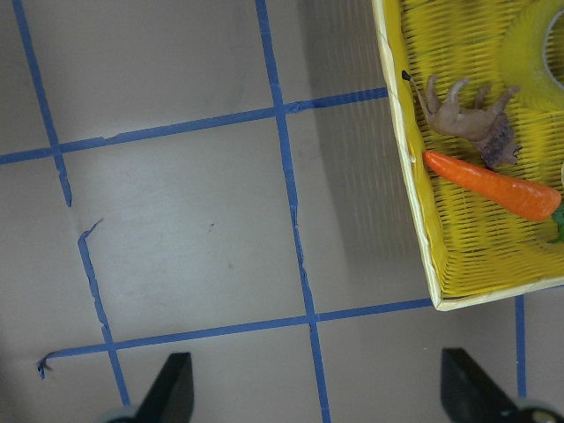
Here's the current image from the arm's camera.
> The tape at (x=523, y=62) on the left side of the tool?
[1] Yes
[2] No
2
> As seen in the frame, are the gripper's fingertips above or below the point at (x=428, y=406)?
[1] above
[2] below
1
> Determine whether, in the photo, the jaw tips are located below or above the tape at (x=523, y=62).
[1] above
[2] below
2
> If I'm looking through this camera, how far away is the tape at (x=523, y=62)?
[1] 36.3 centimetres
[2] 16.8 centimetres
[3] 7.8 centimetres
1
